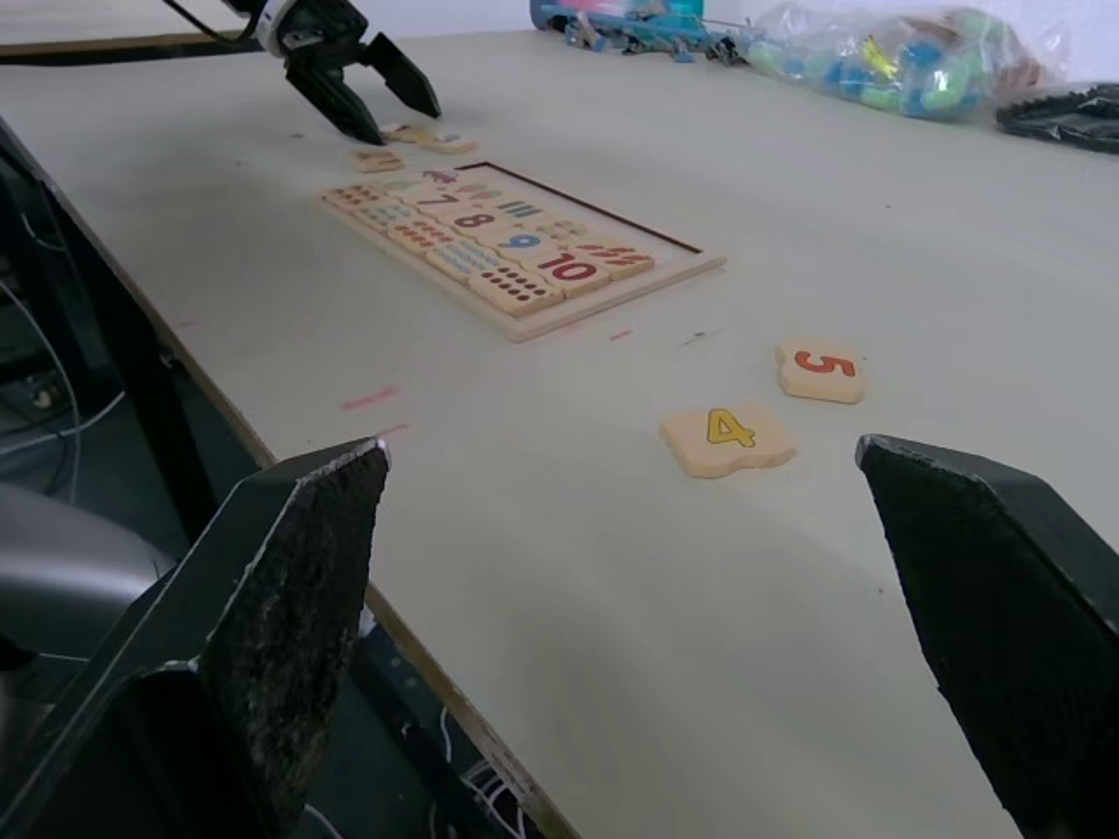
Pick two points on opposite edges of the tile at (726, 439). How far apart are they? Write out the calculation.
Physical span ≈ 3.8 cm
Edge pixels: (672, 448), (784, 430)
Span in pixels = √((784 - 672)² + (448 - 430)²) = 113 px
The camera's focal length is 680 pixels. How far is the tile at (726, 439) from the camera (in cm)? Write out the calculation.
Distance = focal length · physical span / span in pixels = 680 · 3.8 / 113 = 22.9 cm
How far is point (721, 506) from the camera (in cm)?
19.2
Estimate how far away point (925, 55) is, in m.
0.58
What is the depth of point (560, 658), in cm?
15.1
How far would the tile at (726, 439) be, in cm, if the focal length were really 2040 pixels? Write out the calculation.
Distance = focal length · physical span / span in pixels = 2040 · 3.8 / 113 = 68.6 cm
